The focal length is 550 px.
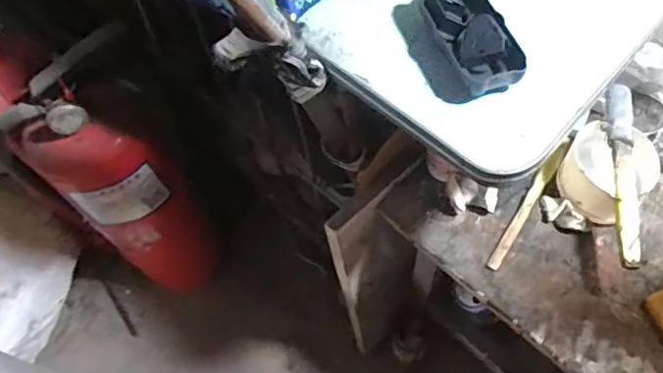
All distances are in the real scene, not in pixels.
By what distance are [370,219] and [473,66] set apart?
0.734ft

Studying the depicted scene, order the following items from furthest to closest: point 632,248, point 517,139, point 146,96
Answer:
point 146,96 > point 632,248 > point 517,139

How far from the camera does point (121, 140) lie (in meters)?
0.670

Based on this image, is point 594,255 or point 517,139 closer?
point 517,139

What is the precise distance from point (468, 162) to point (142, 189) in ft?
1.508

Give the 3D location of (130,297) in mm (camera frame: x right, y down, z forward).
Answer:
(-296, 167, 961)

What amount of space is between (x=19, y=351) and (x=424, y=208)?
60.1cm

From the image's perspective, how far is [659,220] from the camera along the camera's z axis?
524 millimetres

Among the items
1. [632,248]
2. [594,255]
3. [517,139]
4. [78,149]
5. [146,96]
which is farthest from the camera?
[146,96]

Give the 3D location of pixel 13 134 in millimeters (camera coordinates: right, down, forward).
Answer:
(-317, -58, 647)

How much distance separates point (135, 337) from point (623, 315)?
720mm

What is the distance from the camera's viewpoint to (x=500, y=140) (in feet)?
1.197

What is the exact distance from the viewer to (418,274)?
0.689 meters

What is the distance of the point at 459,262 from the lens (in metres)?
0.523

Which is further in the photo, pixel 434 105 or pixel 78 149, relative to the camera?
pixel 78 149

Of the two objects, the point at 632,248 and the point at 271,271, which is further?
the point at 271,271

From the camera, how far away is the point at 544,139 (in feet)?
1.184

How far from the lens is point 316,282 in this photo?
36.04 inches

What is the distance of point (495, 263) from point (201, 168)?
700 mm

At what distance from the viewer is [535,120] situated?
0.369 m

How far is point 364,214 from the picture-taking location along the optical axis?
0.562m

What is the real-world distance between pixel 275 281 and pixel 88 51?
0.485 meters

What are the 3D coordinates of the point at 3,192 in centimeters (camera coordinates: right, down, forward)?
(-42.5, 0.2, 85.5)
